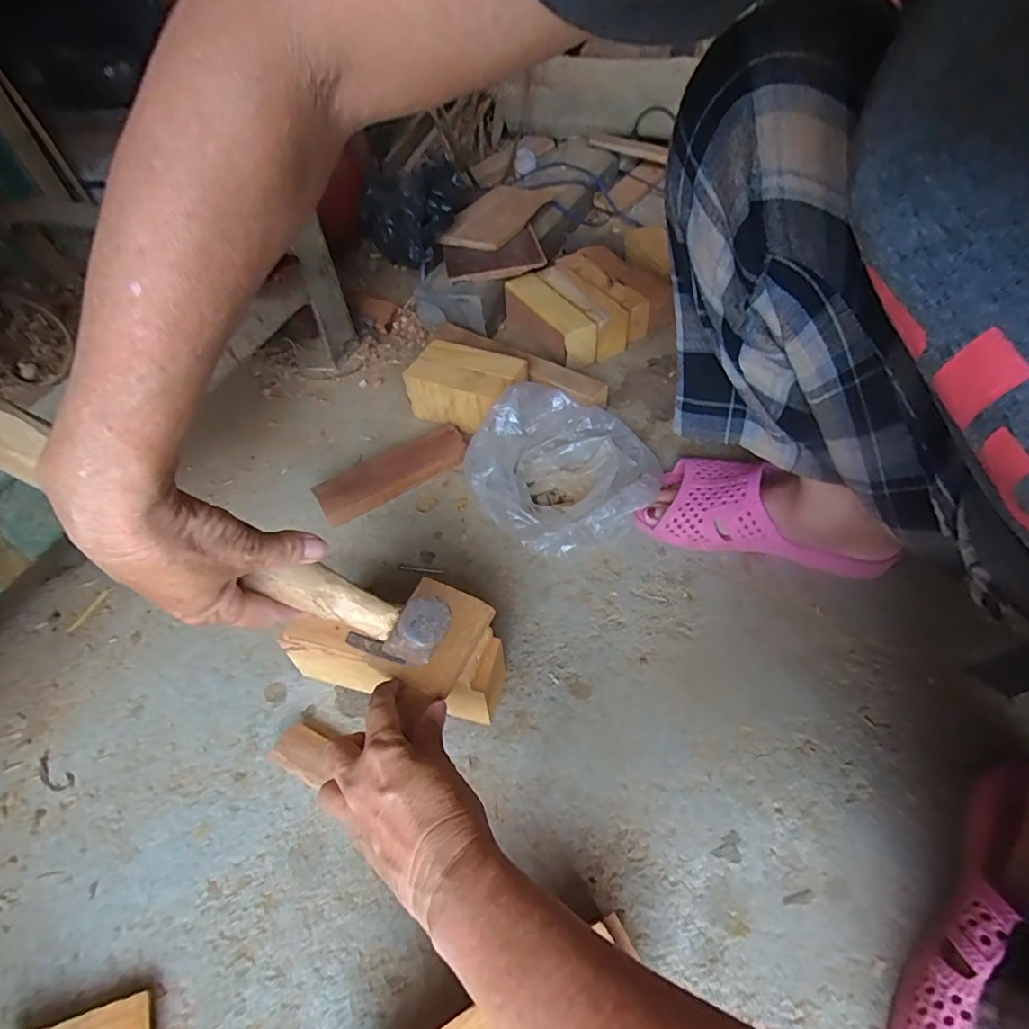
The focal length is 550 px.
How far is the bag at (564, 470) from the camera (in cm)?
60.2
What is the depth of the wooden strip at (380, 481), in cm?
63.9
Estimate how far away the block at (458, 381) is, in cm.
69.2
